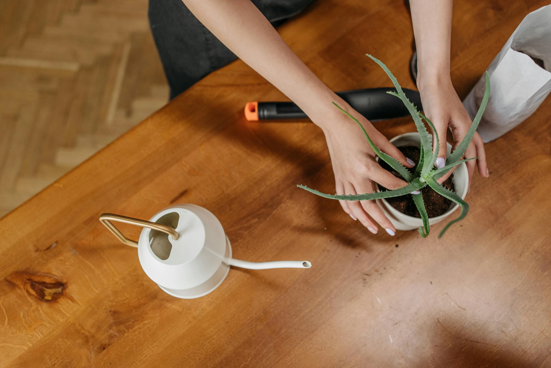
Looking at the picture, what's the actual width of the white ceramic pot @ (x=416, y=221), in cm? 12.7 centimetres
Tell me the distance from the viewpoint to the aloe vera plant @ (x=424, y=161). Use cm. 54.8 centimetres
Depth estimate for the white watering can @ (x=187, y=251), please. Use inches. 22.2 inches
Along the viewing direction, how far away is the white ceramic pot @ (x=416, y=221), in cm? 58.5 centimetres
